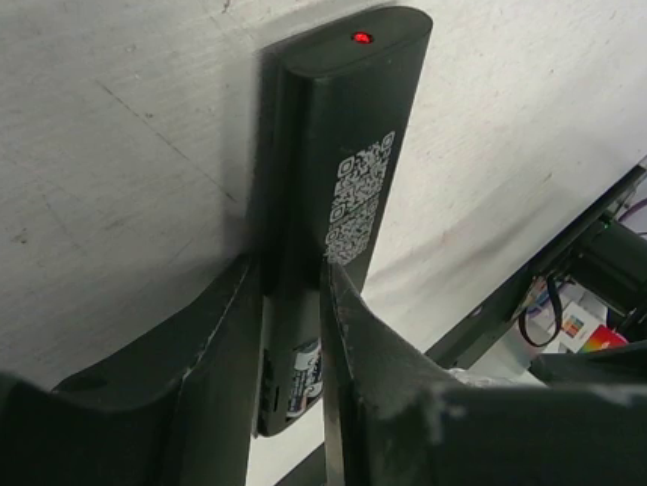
estimated depth of the surface at [141, 243] = 12 cm
measured depth of the surface at [438, 12] = 14 cm
camera-to-surface at [192, 329] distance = 10 cm
the surface at [398, 317] depth beyond the surface at [207, 237] = 15 cm
lens-to-surface at [131, 282] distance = 12 cm
